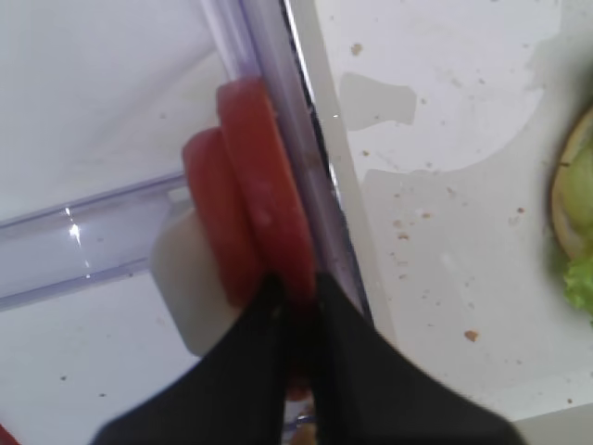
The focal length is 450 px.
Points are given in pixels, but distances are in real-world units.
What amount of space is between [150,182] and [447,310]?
0.130 meters

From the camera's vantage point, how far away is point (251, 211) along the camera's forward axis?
0.342ft

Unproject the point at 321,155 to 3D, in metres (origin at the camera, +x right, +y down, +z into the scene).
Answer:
(0.009, -0.016, 0.161)

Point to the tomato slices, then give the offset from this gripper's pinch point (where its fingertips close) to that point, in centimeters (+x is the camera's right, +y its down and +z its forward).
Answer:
[263,209], offset (-0.9, -2.6, -1.9)

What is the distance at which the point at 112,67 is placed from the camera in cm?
14.6

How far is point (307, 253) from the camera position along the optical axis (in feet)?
0.344

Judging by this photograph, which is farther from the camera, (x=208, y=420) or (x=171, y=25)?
(x=171, y=25)

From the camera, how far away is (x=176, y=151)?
16.0 centimetres

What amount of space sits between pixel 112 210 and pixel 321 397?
0.366ft

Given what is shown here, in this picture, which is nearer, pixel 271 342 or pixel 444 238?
pixel 271 342

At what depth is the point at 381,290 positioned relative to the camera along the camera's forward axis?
0.612 feet

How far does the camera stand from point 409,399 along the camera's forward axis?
0.063 metres

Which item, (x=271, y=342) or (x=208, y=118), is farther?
(x=208, y=118)

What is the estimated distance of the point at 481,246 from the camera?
7.03 inches

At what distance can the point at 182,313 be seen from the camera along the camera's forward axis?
115 mm

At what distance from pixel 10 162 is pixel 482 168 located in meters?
0.166

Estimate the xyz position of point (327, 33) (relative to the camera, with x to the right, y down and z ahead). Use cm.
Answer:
(0.9, -5.2, 14.2)

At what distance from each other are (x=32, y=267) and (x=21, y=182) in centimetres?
3.6
